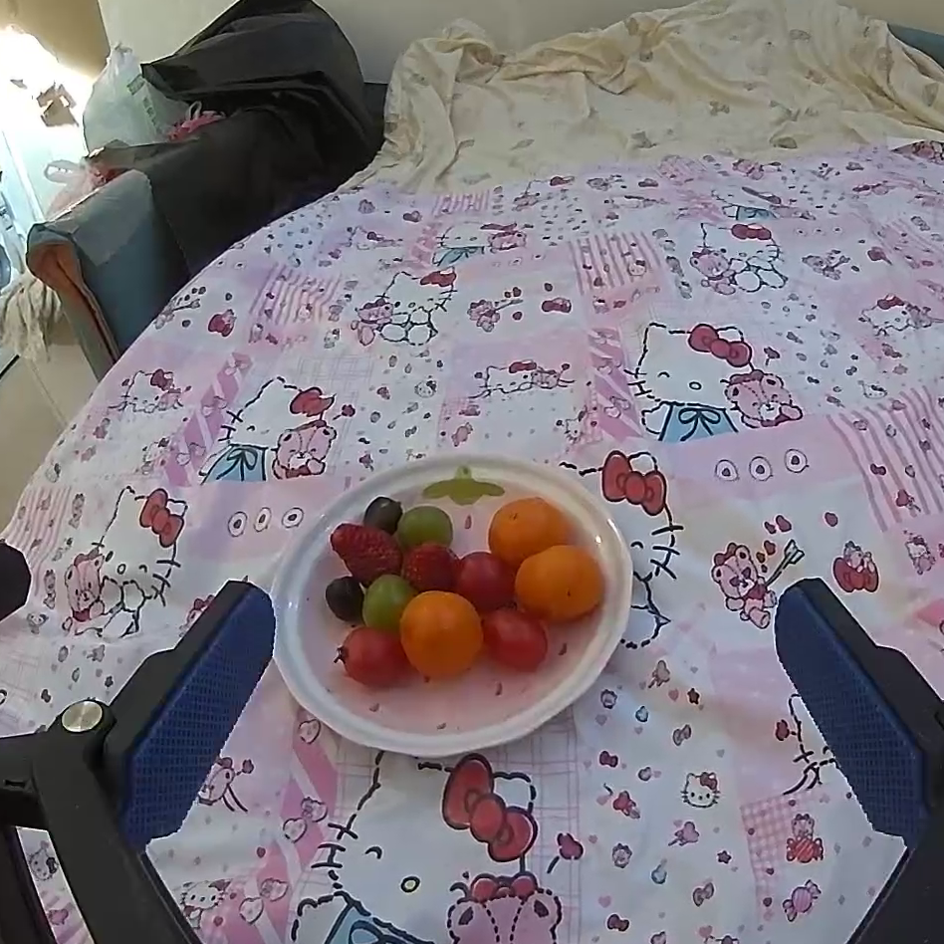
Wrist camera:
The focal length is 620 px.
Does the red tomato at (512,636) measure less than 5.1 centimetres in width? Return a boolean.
True
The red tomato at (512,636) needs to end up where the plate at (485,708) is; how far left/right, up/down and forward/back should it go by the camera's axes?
Left 1.3 centimetres, then down 3.5 centimetres, then back 1.3 centimetres
